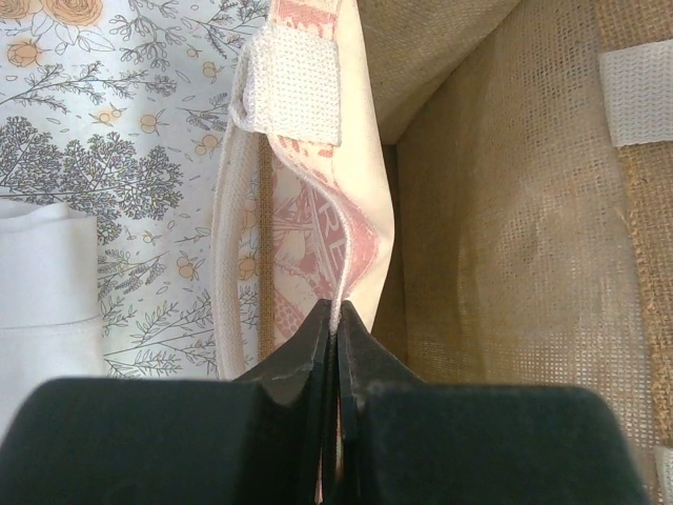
Compute the depth of the surface at [426, 247] in camera coordinates. No need to be exact. Use a full sentence. Answer: The estimated depth of the surface at [426, 247] from the camera is 0.32m.
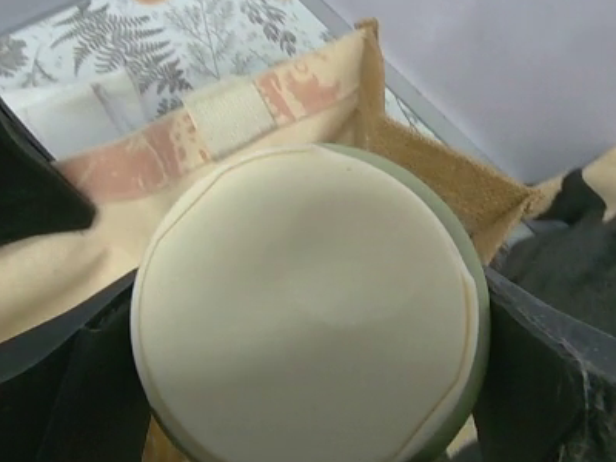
Compute the depth of the surface at [359, 179] in camera coordinates. No need to be exact. Use a full sentence. Answer: The estimated depth of the surface at [359, 179] from the camera is 0.10m.
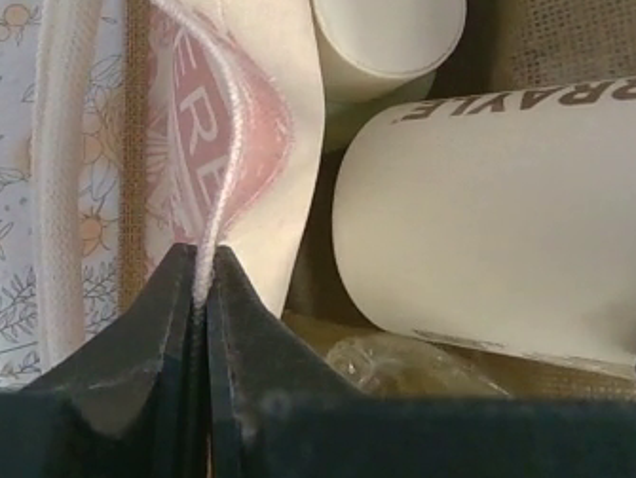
Compute the depth of the surface at [467, 78] in camera coordinates. No need to be exact. Use a full sentence. Answer: The estimated depth of the surface at [467, 78] from the camera is 0.26m.
